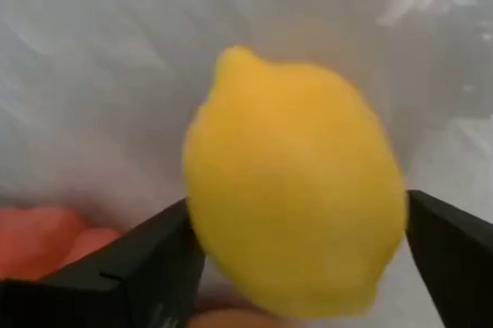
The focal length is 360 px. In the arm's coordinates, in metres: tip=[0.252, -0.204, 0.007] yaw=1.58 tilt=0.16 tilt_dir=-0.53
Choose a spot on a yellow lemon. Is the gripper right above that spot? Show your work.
Yellow lemon: at (296, 185)
Going straight down, the gripper lands at: (307, 207)
Offset right in the picture ≈ -0.004 m
Offset up in the picture ≈ 0.018 m
Picture right, in the arm's axes = (cos(yaw), sin(yaw)) = (cos(1.58), sin(1.58)) = (-0.009, 1.000)
Picture up, in the arm's axes = (-sin(yaw), cos(yaw)) = (-1.000, -0.009)
Move = offset right × picture right + offset up × picture up = -0.004 × (-0.009, 1.000) + 0.018 × (-1.000, -0.009) = (-0.018, -0.004) m
Goal = tip + move = (0.252, -0.204) + (-0.018, -0.004) = (0.234, -0.208) m
Distance to move = √((-0.018)² + (-0.004)²) = 0.018 m
Lined up (within 0.02 m)? 0.018 < 0.02, so yes
